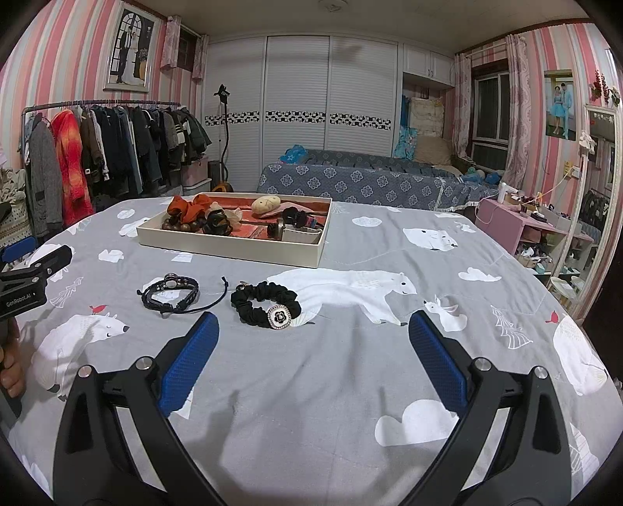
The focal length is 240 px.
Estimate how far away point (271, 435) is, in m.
0.119
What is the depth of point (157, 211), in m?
0.507
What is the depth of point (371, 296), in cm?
26.1
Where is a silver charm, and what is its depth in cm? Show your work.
Position in the image: (280, 318)
Edges: (275, 305), (283, 328)
Size in the image = √((283 − 275)² + (328 − 305)²) = 24 px
Actual size ≈ 2.3 cm
Distance from the camera = focal length × actual size ÷ size in the image = 240 × 2.3 ÷ 24 = 23.0 cm
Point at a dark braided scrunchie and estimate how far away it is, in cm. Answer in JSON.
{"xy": [252, 315], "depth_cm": 21.7}
